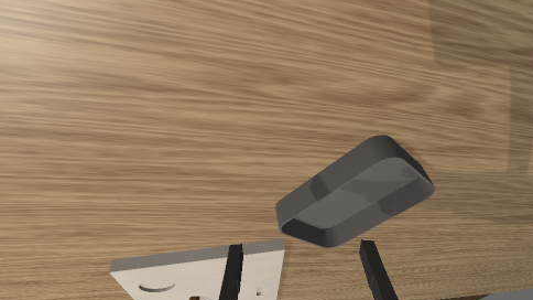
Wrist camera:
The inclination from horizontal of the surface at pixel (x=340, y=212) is 0 deg.
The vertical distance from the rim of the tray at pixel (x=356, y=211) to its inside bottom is 1.9 cm.
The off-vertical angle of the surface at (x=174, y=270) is 89 deg.
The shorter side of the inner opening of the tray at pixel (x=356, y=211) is 7.5 cm.
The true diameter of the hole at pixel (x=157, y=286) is 3.4 cm.
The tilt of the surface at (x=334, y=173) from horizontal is 90 deg.
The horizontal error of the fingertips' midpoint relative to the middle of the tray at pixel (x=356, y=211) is 8.7 cm.
